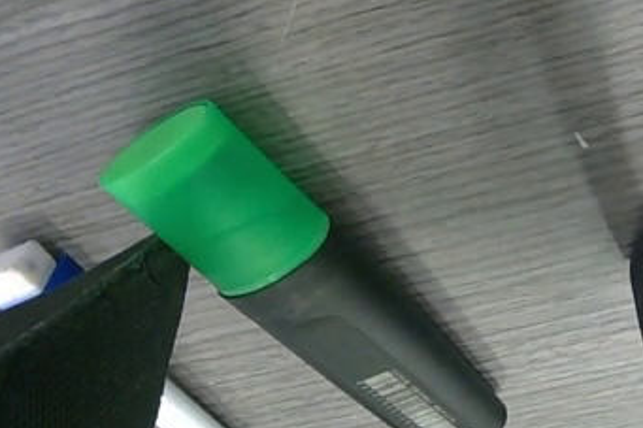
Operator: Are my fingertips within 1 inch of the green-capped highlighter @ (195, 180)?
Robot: Nope.
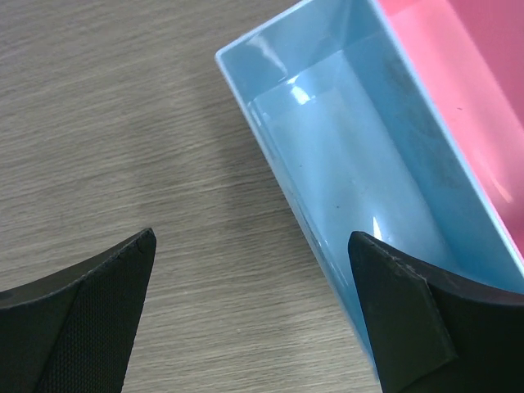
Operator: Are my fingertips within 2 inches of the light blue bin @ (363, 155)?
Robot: Nope.
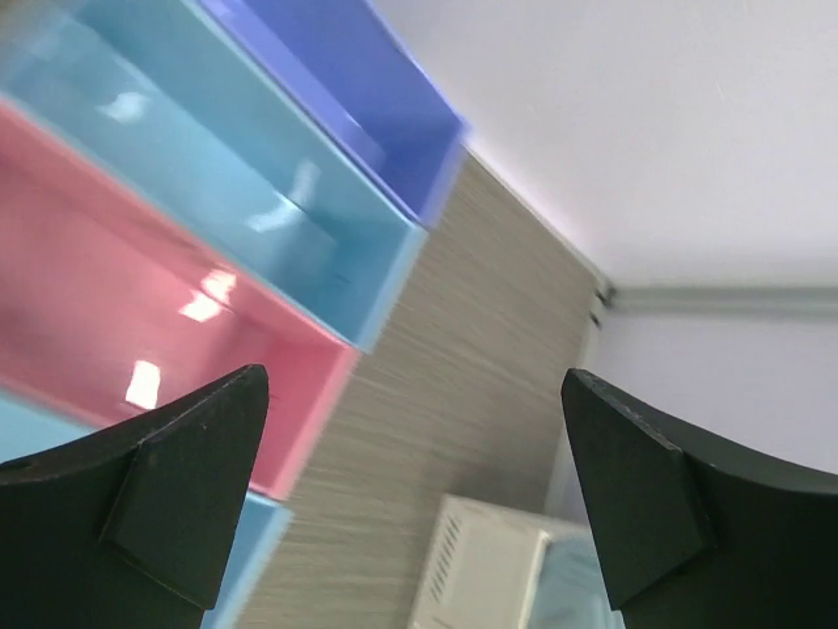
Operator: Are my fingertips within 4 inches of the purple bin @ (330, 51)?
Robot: Nope.
